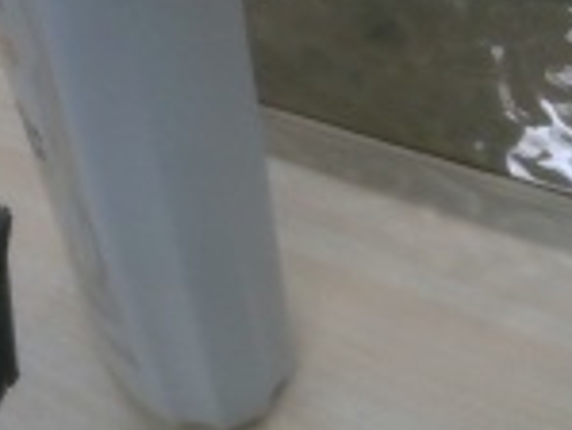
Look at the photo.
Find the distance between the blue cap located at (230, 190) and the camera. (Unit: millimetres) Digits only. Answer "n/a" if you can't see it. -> n/a
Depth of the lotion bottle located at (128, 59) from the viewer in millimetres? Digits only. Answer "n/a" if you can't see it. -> 157
